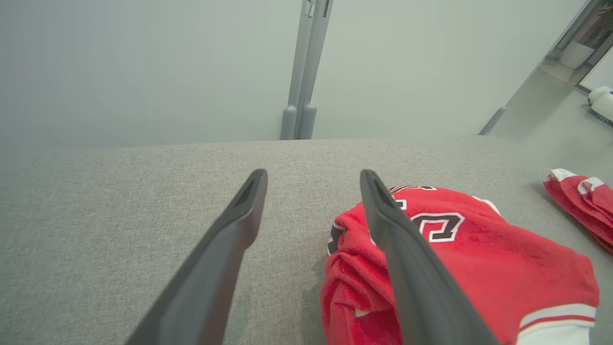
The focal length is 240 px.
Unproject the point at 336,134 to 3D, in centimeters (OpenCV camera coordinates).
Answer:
(9.4, -9.7, 73.7)

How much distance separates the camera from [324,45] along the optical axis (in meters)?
0.52

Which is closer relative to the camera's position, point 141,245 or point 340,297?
point 340,297

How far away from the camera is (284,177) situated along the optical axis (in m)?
0.26

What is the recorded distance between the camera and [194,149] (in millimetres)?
270

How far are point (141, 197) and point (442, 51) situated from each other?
2.470ft

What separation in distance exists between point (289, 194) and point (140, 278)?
5.53 inches

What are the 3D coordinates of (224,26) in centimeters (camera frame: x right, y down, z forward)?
(-15.8, -26.5, 43.4)

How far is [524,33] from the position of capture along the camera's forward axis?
2.185 ft

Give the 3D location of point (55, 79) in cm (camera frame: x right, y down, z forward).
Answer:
(-45.1, -15.4, 38.6)

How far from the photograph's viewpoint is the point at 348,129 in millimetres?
734

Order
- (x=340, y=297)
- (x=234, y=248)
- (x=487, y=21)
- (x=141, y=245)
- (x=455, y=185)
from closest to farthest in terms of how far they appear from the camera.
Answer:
(x=234, y=248) < (x=340, y=297) < (x=141, y=245) < (x=455, y=185) < (x=487, y=21)

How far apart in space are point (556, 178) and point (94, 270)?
540mm

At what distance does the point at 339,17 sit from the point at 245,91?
26.0 centimetres

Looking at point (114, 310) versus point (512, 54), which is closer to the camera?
point (114, 310)

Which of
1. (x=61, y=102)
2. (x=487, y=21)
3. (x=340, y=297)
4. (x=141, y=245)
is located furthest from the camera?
(x=487, y=21)

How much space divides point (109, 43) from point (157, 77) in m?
0.09

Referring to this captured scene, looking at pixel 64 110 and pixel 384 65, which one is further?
pixel 384 65

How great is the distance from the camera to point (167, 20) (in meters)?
0.40

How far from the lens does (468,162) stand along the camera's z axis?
0.36 metres

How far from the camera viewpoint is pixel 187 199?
218 mm

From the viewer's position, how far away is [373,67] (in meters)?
0.60

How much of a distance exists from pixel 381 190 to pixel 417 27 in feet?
2.06
